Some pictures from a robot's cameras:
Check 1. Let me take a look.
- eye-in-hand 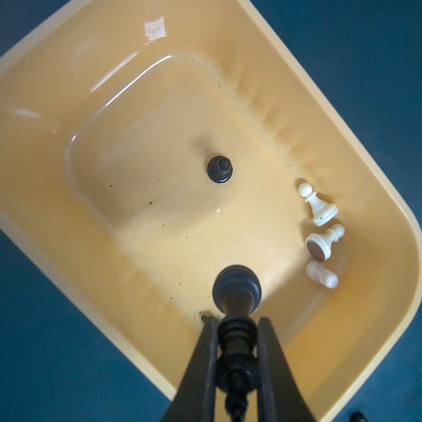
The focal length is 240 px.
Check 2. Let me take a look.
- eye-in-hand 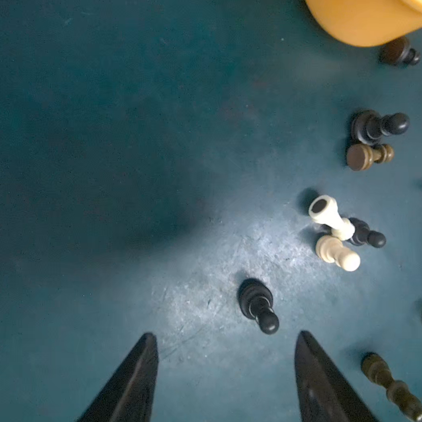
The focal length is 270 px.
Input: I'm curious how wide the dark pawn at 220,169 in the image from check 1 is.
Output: 0.019 metres or so.
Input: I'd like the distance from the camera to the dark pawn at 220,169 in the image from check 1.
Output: Somewhere near 0.180 metres.
